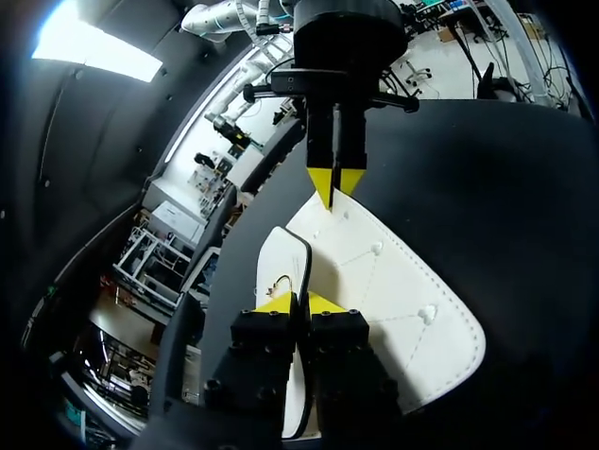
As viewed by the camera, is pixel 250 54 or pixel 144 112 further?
pixel 250 54

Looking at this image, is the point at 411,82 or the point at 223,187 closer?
the point at 411,82

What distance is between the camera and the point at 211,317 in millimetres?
442

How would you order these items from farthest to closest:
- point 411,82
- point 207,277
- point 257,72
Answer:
point 411,82
point 207,277
point 257,72

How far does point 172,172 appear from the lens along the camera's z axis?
5198mm

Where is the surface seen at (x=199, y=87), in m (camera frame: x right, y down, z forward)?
(-2.828, -3.886, 4.152)

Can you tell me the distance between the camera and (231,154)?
499.9 centimetres

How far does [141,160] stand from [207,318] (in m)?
6.011

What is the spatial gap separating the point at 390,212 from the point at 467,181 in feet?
0.288

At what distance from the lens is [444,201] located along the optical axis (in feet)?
0.468

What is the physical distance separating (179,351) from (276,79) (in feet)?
3.540

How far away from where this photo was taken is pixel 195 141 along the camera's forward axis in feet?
16.180

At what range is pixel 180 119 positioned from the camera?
4449mm

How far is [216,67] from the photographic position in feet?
13.172

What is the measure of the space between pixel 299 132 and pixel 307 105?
1398 millimetres

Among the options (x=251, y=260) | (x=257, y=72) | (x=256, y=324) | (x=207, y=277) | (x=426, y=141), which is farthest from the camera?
(x=207, y=277)

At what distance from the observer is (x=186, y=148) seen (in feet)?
16.374

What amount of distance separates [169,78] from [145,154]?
2.247 m

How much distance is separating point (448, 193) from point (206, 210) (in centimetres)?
599.0

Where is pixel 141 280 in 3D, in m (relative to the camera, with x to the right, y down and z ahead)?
(-2.750, 0.972, 2.575)

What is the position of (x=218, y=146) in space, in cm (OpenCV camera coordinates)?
(-230.7, -224.8, 507.2)

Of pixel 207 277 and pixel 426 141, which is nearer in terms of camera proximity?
pixel 426 141

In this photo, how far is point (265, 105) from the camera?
4.615 m
